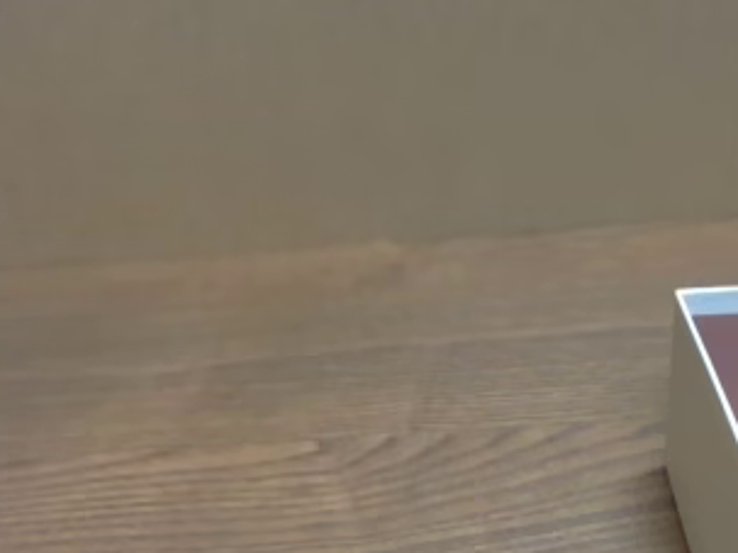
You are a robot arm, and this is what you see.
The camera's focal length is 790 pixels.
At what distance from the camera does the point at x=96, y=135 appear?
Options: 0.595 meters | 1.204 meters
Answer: 0.595 meters
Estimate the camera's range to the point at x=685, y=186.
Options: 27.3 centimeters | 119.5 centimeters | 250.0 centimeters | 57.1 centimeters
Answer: 57.1 centimeters
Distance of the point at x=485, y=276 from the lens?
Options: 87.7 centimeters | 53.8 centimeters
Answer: 53.8 centimeters
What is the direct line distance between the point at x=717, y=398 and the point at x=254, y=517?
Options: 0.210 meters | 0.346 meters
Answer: 0.210 meters
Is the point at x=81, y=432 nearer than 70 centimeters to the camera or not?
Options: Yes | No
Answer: Yes
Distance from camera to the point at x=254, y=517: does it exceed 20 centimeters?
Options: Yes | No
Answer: Yes
